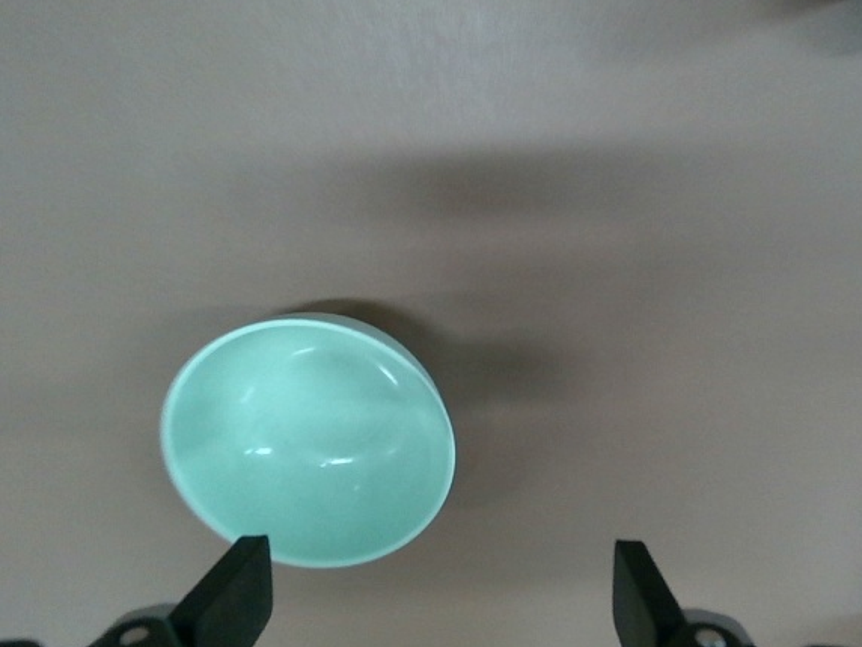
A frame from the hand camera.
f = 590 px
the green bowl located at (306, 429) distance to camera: 31.7 cm.
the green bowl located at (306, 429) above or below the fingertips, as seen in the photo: Above.
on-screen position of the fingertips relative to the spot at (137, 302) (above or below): Below.
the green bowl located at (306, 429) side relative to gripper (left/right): Left.
